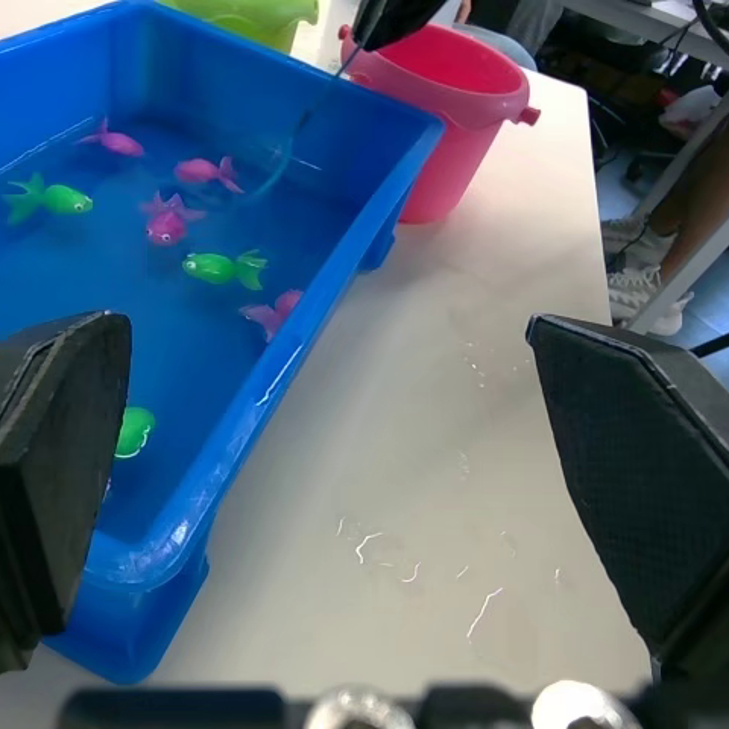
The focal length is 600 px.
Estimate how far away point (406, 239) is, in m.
0.386
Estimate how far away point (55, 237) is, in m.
0.285
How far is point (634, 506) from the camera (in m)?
0.072
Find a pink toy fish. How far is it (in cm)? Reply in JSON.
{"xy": [196, 170], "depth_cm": 34.3}
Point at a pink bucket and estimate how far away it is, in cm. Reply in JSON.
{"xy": [445, 64], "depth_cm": 40.1}
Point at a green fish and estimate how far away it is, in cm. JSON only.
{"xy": [64, 201], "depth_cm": 29.7}
